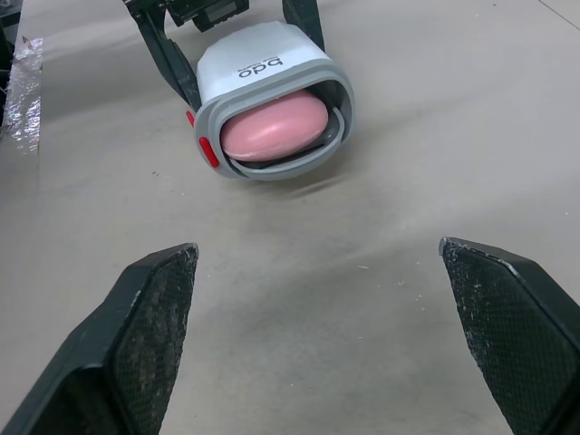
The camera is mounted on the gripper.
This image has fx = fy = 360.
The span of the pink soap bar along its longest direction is 0.047 meters.
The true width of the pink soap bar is 0.024 meters.
